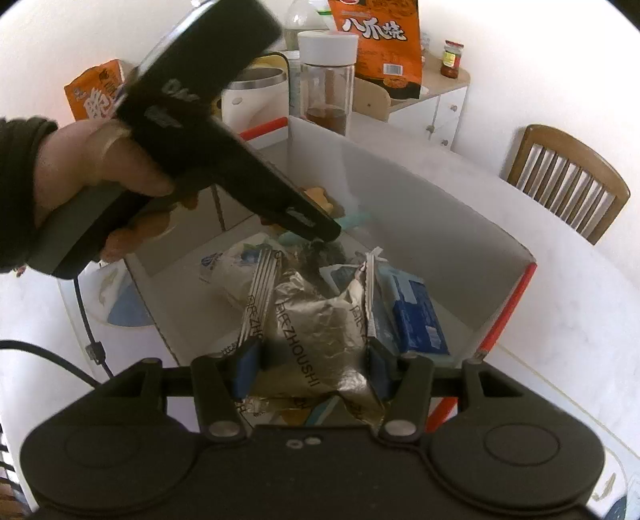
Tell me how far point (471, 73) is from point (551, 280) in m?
0.882

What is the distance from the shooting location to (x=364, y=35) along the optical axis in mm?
441

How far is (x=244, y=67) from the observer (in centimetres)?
9.7

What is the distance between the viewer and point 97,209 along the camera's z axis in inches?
4.56

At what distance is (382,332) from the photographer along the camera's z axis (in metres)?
0.188

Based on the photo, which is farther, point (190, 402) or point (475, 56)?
point (475, 56)

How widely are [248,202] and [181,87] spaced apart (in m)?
0.062

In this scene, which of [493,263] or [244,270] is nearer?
[493,263]

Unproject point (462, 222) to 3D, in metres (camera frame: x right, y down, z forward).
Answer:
(0.114, -0.040, 0.208)

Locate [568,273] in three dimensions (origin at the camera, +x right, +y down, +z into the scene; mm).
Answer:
(350, 0, 301)

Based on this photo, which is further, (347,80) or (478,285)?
(347,80)

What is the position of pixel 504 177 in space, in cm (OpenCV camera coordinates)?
(72.2, -36.6, 92.4)

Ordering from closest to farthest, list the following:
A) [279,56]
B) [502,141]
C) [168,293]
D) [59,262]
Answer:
1. [59,262]
2. [168,293]
3. [279,56]
4. [502,141]

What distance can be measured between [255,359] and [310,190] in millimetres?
228

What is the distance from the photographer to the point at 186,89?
92 mm

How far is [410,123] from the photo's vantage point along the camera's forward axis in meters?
0.617

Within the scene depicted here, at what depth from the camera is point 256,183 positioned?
127mm

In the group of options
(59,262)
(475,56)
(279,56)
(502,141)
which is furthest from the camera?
(502,141)

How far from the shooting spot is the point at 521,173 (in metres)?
0.757

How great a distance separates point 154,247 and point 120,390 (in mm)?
234

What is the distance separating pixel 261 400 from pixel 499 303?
0.654 ft

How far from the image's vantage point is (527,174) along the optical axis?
0.769 m

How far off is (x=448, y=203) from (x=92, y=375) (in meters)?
0.353
